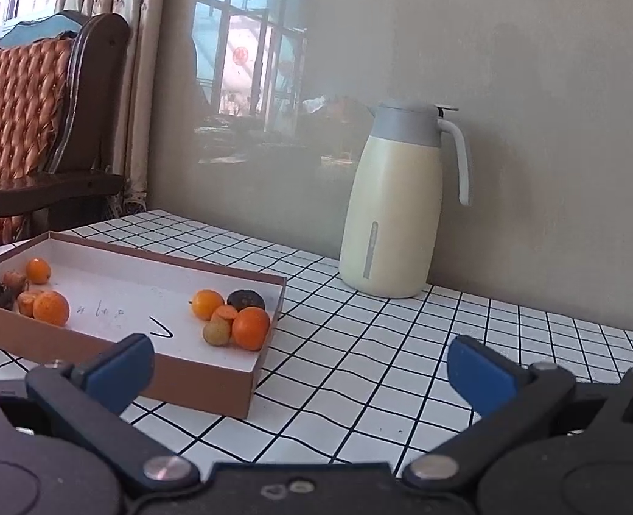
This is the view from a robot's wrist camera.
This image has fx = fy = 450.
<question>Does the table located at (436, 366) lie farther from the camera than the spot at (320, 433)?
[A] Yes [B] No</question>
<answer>A</answer>
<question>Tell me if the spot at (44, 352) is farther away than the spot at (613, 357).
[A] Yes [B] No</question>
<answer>B</answer>
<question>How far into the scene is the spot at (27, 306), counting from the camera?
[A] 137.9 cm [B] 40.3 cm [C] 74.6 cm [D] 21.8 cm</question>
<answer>B</answer>
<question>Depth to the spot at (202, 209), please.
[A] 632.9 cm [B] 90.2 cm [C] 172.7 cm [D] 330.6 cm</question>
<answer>B</answer>
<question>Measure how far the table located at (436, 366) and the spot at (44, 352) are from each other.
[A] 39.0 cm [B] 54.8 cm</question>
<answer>A</answer>
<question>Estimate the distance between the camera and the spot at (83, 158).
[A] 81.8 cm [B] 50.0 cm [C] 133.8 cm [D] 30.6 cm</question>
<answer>A</answer>
